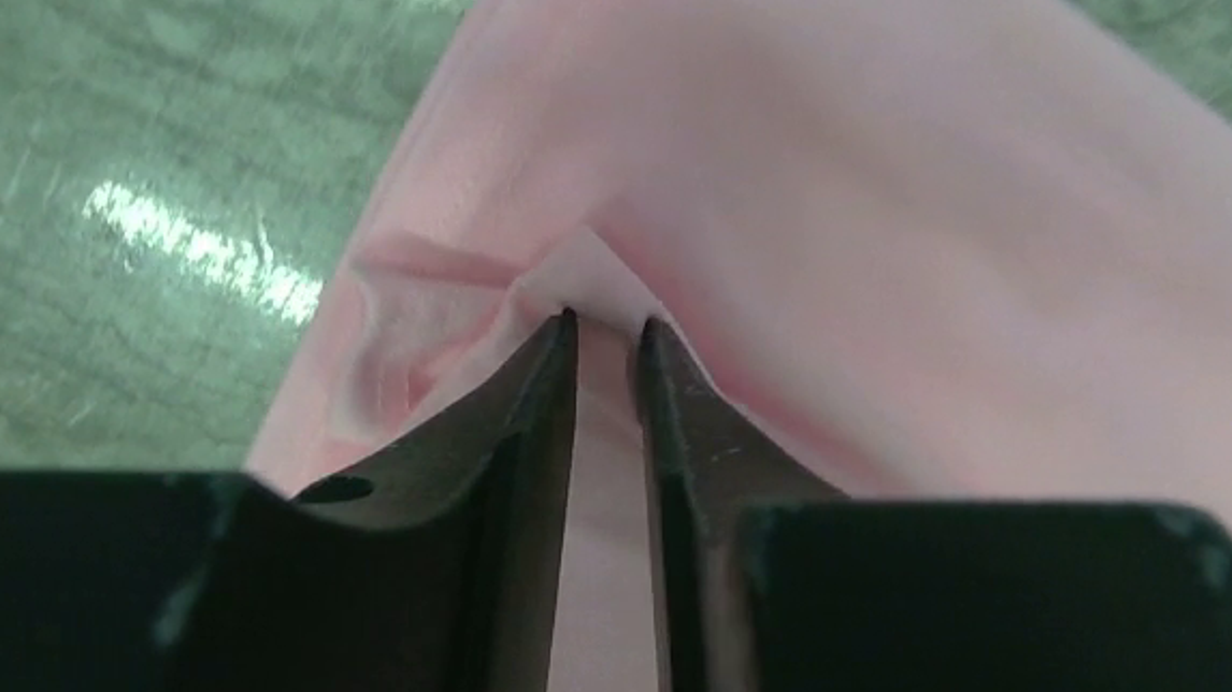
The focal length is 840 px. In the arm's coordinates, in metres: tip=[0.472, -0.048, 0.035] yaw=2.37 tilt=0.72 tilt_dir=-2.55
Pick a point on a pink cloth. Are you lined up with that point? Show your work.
Pink cloth: at (747, 97)
Where the gripper would land, going straight down: (596, 311)
Error right in the picture ≈ 0.030 m
Error up in the picture ≈ 0.041 m
Picture right, in the arm's axes = (cos(yaw), sin(yaw)) = (cos(2.37), sin(2.37)) = (-0.717, 0.697)
Picture up, in the arm's axes = (-sin(yaw), cos(yaw)) = (-0.697, -0.717)
Move = error right · picture right + error up · picture up = 0.030 · (-0.717, 0.697) + 0.041 · (-0.697, -0.717) = (-0.050, -0.008) m
Goal = tip + move = (0.472, -0.048) + (-0.050, -0.008) = (0.422, -0.056) m
Length of the move = √((-0.050)² + (-0.008)²) = 0.051 m
Lined up (within 0.02 m)? 0.051 ≥ 0.02, so no
